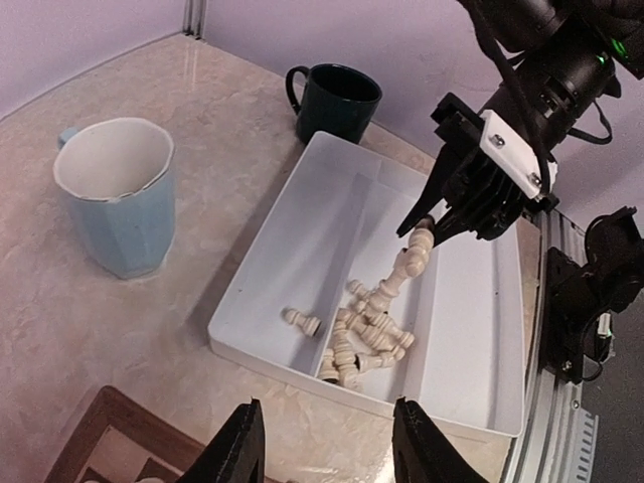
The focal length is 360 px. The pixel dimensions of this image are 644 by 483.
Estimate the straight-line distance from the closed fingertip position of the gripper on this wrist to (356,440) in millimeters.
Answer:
178

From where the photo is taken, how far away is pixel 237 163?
37.8 cm

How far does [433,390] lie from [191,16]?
29.19 inches

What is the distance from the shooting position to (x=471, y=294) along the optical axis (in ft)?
1.163

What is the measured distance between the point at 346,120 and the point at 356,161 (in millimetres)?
49

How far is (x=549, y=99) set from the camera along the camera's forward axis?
0.588 ft

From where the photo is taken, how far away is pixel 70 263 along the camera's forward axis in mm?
257

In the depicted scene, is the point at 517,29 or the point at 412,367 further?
the point at 412,367

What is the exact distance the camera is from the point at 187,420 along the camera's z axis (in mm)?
218

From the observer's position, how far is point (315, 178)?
0.390m

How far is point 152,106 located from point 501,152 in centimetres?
42.0

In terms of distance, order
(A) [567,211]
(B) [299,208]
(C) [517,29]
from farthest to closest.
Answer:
(A) [567,211]
(B) [299,208]
(C) [517,29]

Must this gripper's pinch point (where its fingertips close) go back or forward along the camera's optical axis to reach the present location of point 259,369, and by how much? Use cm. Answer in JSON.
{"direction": "forward", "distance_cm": 15.1}

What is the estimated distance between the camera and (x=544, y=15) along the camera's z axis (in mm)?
161

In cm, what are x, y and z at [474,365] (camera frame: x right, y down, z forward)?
(14.3, 11.7, 30.3)

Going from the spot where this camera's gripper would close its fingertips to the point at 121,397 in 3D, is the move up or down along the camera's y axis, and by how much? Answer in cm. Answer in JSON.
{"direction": "down", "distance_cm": 5.1}

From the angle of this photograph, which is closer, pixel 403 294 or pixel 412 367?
pixel 412 367

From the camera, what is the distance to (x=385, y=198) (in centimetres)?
40.4

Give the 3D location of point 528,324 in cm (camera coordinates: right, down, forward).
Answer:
(23.8, 9.5, 35.8)

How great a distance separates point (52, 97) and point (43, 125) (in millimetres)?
68

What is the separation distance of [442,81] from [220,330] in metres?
0.469

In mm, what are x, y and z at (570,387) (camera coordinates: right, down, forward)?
(281, 166, 313)

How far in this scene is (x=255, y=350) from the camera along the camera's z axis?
262 millimetres

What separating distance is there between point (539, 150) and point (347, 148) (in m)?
0.267

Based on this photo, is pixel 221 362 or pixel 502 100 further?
pixel 221 362

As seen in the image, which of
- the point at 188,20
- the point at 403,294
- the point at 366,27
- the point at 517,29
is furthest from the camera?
the point at 188,20

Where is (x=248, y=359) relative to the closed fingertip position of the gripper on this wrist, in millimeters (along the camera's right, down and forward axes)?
(-54, 31, 141)
